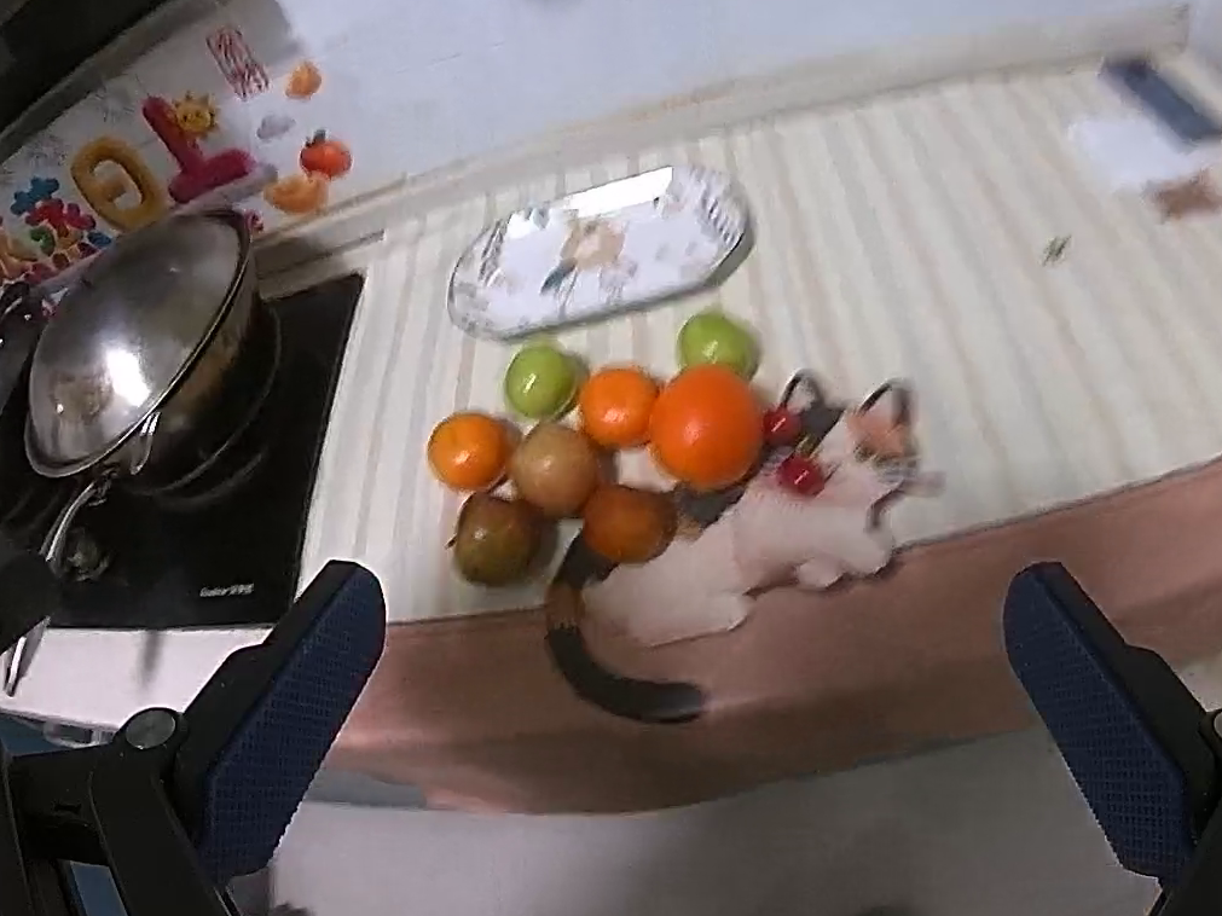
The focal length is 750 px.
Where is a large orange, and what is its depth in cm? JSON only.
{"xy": [708, 424], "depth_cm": 47.7}
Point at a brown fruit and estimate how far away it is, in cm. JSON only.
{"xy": [554, 468], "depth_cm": 49.3}
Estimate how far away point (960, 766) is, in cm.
98.8
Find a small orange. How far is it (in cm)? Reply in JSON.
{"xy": [614, 401], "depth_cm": 52.9}
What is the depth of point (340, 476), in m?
0.601
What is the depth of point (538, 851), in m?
1.041
